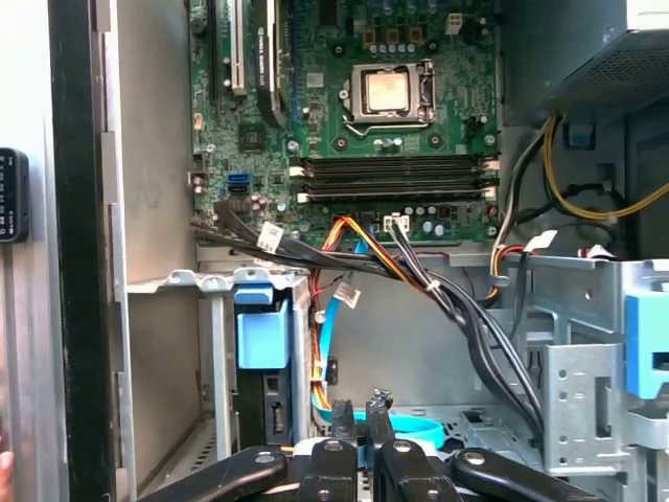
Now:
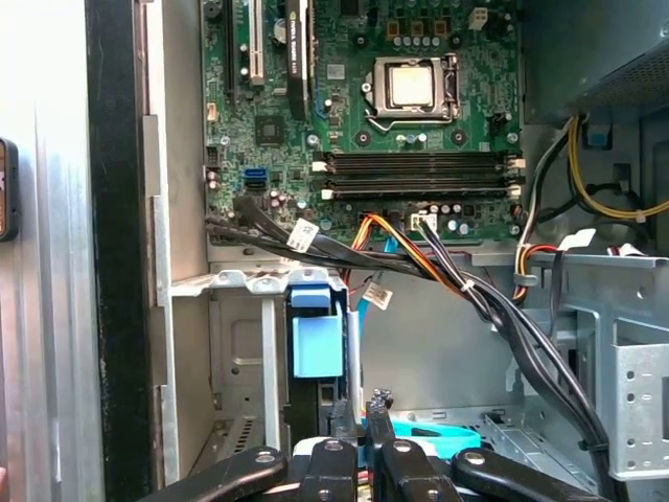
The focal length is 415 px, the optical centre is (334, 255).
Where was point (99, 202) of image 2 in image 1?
[62, 210]
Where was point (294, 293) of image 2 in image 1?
[238, 291]
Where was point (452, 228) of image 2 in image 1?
[427, 229]
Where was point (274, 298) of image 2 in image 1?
[223, 296]
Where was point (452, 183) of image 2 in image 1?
[426, 185]
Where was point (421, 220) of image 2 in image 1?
[394, 222]
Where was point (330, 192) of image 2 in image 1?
[305, 196]
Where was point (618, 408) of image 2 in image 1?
[550, 406]
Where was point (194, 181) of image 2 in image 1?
[180, 187]
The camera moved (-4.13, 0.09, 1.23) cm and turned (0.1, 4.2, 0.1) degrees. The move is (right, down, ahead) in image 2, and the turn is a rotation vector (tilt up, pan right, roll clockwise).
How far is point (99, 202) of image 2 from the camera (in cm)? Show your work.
Match in image 1: (62, 210)
Lens distortion: small
Without the rotation = (62, 210) rotated by (-0.1, -4.2, -0.1) degrees = (16, 209)
Disparity in x = 16 - 99 = -83 px
Pixels from centre = 16 - 334 = -318 px
Depth = (focal length × move right - pixels from centre × move ahead) / disparity = (415 × (-4.13) - (-318) × 1.23) / (-83) = (-1713.95 - (-391.14)) / (-83) = -1322.81 / (-83) = 15.9 cm
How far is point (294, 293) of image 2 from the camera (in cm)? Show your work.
Match in image 1: (238, 291)
Lens distortion: small
Without the rotation = (238, 291) rotated by (-0.1, -4.2, -0.1) degrees = (205, 293)
Disparity in x = 205 - 294 = -89 px
Pixels from centre = 205 - 334 = -129 px
Depth = (focal length × move right - pixels from centre × move ahead) / disparity = (415 × (-4.13) - (-129) × 1.23) / (-89) = (-1713.95 - (-158.67)) / (-89) = -1555.28 / (-89) = 17.5 cm
